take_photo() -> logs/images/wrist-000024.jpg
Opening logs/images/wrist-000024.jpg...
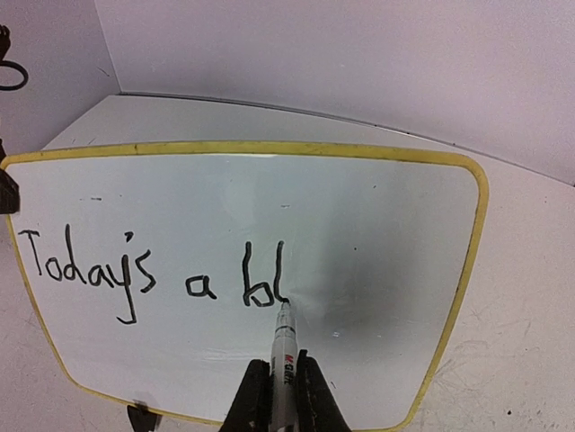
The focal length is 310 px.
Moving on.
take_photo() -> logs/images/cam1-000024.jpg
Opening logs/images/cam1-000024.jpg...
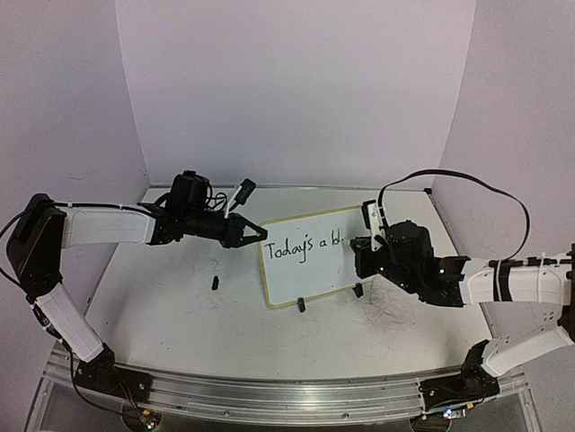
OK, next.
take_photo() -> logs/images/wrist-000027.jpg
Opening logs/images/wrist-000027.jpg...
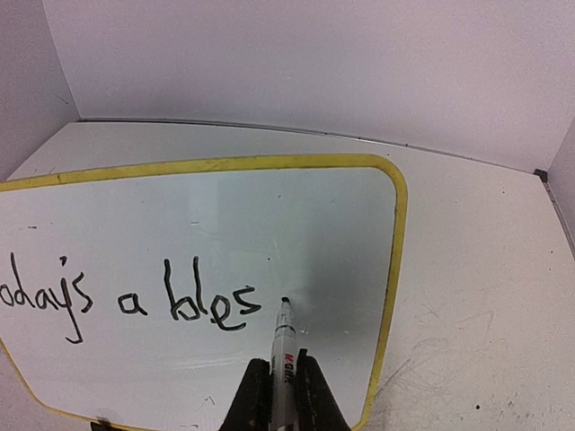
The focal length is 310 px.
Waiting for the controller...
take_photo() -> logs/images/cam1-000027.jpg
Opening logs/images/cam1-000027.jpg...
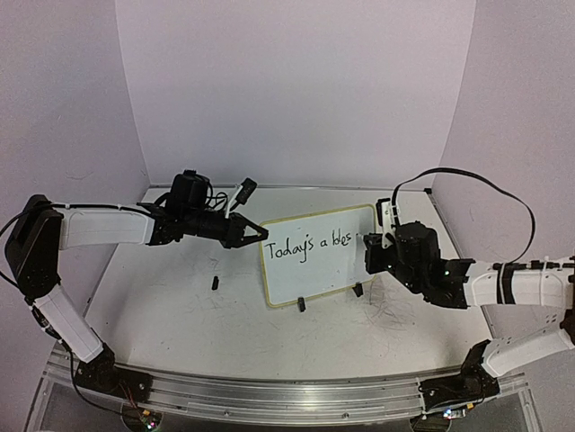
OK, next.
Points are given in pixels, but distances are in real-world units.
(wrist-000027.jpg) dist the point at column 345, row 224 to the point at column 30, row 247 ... 7 inches.
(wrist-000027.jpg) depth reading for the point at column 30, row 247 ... 6 inches.
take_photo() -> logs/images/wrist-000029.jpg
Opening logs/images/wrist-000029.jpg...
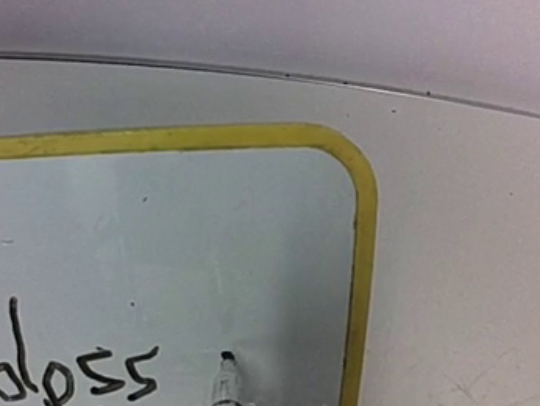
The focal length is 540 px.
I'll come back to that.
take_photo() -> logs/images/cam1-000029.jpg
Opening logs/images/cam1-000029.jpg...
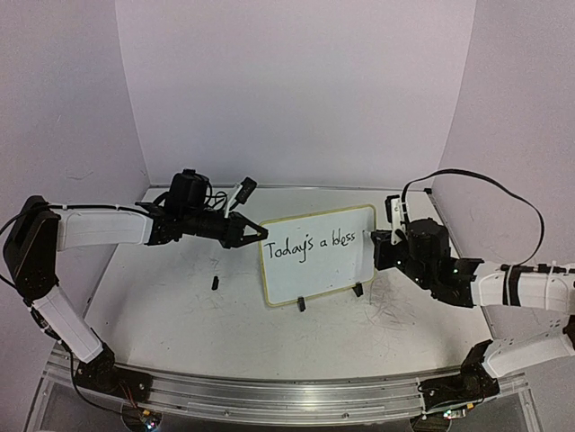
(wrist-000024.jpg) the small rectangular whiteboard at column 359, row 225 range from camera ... 6 inches.
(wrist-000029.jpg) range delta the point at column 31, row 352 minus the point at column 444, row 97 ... -16 inches.
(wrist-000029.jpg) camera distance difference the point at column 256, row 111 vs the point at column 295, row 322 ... 13 inches.
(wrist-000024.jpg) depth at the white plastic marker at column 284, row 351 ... 4 inches.
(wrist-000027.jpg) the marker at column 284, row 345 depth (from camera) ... 4 inches.
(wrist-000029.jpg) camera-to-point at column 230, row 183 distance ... 6 inches.
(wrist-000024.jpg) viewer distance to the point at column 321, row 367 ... 7 inches.
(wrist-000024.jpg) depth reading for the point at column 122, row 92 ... 31 inches.
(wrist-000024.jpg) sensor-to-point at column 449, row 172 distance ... 5 inches.
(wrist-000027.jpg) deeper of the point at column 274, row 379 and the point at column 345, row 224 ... The point at column 345, row 224.
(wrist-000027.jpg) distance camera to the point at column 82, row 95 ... 27 inches.
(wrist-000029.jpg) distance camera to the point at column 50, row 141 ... 5 inches.
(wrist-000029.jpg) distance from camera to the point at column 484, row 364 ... 12 inches.
